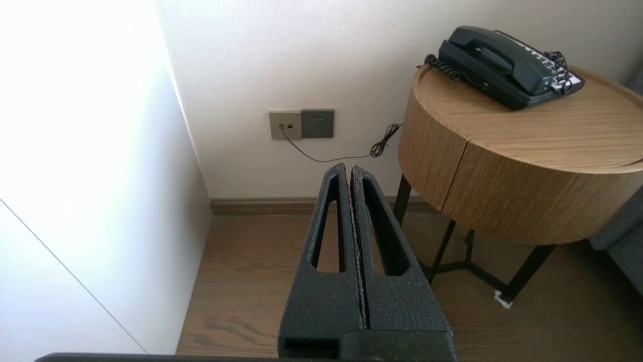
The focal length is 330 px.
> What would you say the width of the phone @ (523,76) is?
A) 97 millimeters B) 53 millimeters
A
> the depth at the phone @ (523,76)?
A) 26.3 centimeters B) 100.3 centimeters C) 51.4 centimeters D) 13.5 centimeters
C
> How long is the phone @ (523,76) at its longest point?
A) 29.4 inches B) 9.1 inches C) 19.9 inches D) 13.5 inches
B
